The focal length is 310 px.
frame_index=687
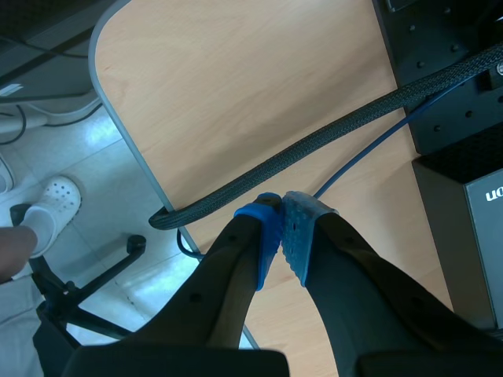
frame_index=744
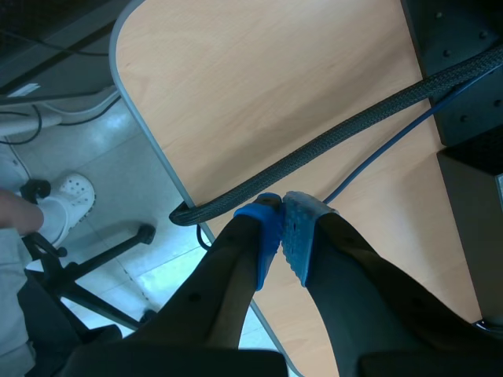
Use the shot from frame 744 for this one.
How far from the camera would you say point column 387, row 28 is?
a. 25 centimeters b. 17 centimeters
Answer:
a.
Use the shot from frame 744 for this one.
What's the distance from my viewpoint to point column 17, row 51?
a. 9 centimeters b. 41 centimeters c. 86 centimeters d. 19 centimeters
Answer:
b.
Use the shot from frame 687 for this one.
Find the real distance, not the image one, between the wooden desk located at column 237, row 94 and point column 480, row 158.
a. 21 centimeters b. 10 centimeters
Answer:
a.
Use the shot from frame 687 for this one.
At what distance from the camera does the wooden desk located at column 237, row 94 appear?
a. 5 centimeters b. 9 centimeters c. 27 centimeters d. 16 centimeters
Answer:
c.
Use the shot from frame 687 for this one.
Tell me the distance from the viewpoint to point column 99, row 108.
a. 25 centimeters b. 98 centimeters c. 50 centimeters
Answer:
b.
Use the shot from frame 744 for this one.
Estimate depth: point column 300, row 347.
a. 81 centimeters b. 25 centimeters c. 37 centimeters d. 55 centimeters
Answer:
c.
